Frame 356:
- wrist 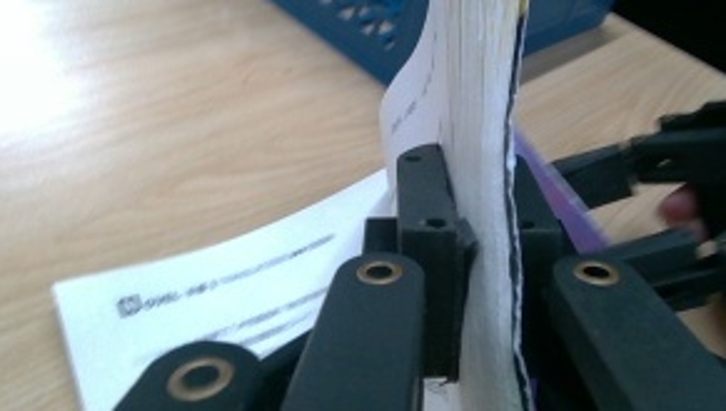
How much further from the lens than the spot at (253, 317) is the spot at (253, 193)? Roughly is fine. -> About 2 inches further away.
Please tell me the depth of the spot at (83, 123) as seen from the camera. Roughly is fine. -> It's 10 inches away.
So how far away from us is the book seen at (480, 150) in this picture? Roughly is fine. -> About 3 inches from the camera.
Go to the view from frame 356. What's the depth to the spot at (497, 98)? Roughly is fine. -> Around 3 inches.
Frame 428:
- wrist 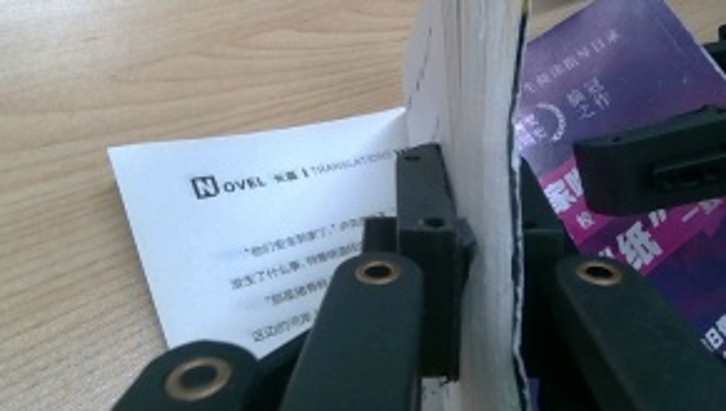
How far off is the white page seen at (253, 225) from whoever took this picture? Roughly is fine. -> 6 inches or so.
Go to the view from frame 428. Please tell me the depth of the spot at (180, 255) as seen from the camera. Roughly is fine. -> Around 6 inches.
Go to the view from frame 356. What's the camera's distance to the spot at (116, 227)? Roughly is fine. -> The spot at (116, 227) sits about 9 inches away.
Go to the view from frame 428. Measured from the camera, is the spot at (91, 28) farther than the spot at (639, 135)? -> yes
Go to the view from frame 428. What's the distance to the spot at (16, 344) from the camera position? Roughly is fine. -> I'd say 5 inches.
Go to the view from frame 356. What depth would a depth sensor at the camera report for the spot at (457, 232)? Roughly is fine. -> Around 3 inches.
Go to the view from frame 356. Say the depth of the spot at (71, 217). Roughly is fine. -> Estimated at 9 inches.
